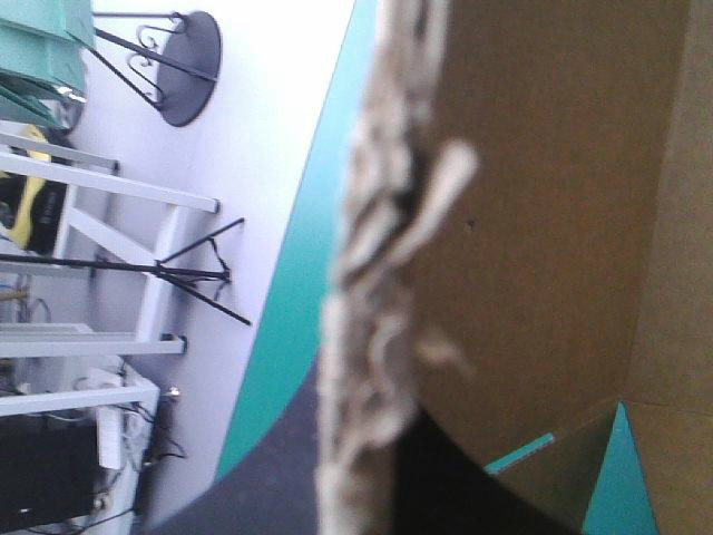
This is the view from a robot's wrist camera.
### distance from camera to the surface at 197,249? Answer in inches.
about 83.5 inches

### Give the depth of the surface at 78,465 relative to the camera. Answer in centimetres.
about 194.5 centimetres

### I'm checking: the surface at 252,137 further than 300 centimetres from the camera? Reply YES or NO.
NO

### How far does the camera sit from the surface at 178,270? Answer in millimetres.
about 1982 millimetres

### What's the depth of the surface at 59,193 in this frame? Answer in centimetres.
about 303.4 centimetres

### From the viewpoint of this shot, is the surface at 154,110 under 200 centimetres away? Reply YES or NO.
NO

